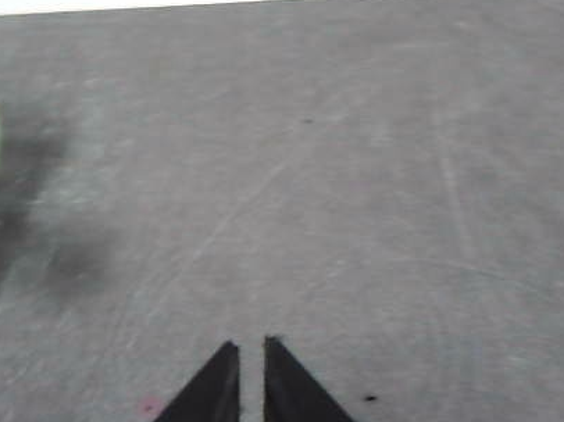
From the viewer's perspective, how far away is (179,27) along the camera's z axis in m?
0.63

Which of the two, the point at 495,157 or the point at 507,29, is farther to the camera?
the point at 507,29

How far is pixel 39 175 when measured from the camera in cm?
39.6

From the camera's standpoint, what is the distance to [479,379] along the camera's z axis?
0.872 ft

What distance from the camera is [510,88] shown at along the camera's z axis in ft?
1.64

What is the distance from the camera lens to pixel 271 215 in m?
0.36

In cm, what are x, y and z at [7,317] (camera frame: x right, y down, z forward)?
(-13.0, 5.1, 29.2)

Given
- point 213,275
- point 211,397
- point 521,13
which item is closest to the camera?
point 211,397

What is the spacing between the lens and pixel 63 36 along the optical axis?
1.976 ft

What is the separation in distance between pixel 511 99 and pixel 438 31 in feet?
0.50

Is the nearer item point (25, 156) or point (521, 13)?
point (25, 156)

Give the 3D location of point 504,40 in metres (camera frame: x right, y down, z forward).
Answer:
(0.202, -0.155, 0.584)

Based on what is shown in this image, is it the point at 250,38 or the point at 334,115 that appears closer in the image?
the point at 334,115

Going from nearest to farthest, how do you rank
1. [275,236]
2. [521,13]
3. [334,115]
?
[275,236], [334,115], [521,13]

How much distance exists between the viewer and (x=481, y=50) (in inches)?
22.25

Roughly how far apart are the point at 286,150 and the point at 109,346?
19.3cm

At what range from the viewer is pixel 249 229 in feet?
1.15

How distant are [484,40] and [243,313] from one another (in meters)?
0.41

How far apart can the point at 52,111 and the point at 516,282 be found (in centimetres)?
34.7

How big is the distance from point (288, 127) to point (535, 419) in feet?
0.86

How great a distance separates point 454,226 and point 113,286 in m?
0.19

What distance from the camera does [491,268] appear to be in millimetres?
323

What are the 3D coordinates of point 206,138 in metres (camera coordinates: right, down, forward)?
(-0.053, -0.051, 0.436)
